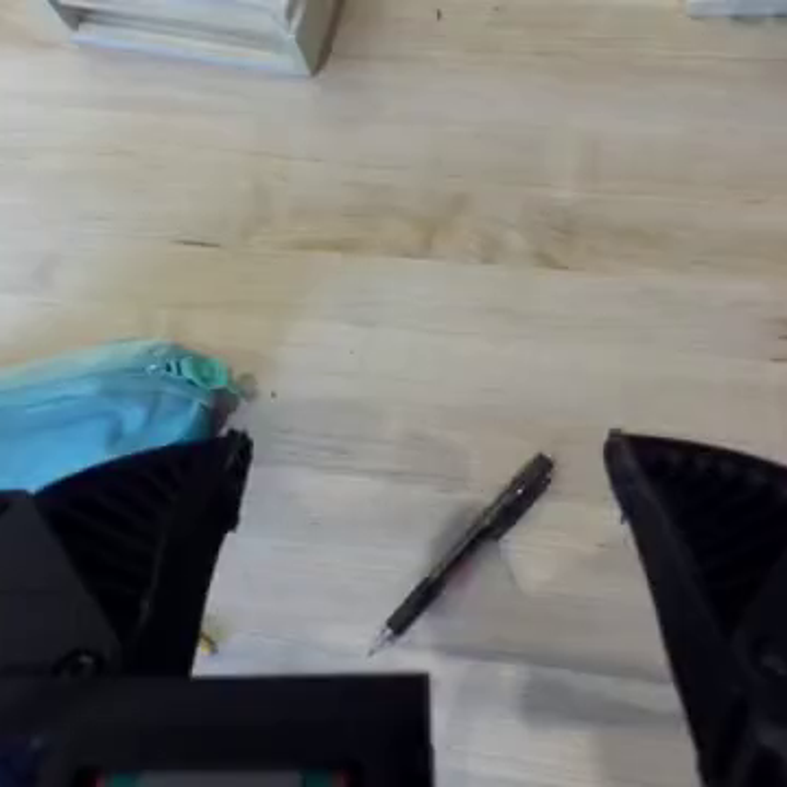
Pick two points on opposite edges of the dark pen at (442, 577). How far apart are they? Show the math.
True span: about 14.5 cm
Edges: (375, 652), (551, 460)
Apparent span = sqrt((551 - 375)^2 + (652 - 460)^2) = 260 px
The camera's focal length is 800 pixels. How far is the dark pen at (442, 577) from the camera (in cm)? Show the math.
Depth = focal length * true span / apparent span = 800 * 14.5 / 260 = 44.6 cm
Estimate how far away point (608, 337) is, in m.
0.47
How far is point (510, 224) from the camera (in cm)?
49.2
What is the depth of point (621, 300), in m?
0.47
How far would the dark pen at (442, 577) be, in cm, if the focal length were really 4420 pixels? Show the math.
Depth = focal length * true span / apparent span = 4420 * 14.5 / 260 = 246.5 cm
